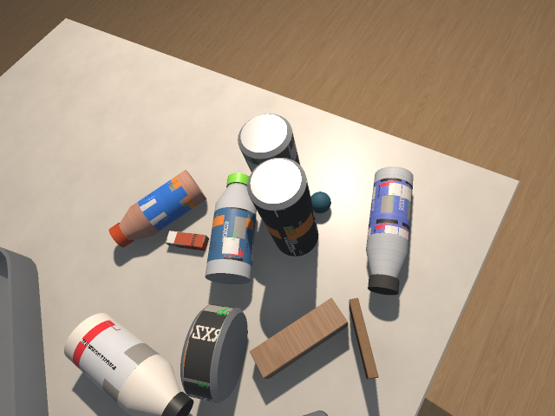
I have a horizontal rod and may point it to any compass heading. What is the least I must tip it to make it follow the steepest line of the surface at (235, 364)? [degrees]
90 degrees
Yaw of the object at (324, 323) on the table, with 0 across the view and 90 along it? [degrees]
30 degrees
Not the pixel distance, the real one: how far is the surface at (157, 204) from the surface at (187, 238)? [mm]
56 millimetres
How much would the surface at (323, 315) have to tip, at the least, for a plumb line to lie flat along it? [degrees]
90 degrees
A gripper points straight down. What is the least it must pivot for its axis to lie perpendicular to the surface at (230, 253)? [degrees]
18 degrees
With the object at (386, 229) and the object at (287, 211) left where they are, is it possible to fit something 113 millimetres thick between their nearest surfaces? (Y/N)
N
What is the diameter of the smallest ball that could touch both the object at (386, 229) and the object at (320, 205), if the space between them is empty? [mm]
47 millimetres
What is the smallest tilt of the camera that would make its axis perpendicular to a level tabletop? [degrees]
28 degrees
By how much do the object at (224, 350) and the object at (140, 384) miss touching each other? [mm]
9 millimetres
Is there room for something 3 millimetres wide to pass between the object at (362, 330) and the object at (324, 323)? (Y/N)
Y
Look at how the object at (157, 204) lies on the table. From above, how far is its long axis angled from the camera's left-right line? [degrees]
34 degrees
